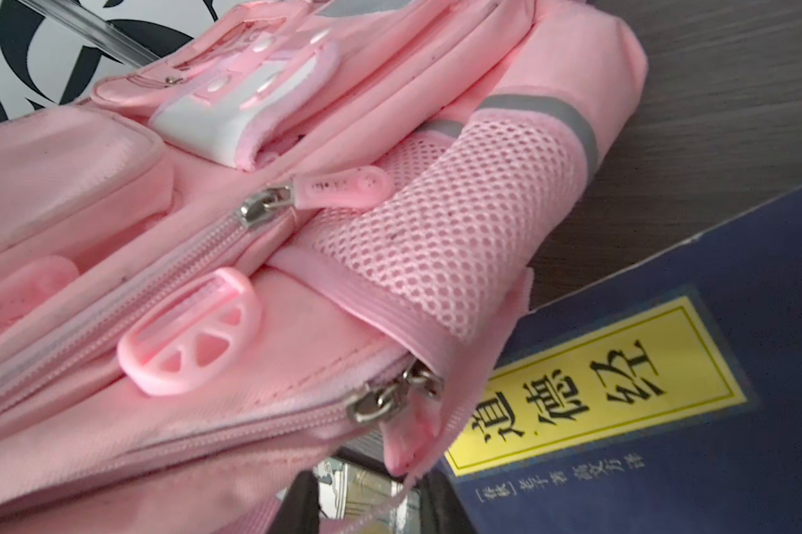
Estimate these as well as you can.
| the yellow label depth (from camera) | 181 mm |
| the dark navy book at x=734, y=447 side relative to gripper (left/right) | Right |
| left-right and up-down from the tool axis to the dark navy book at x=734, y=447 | Right 110 mm, down 31 mm |
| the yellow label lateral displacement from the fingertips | Right 64 mm |
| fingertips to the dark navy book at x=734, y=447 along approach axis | 37 mm |
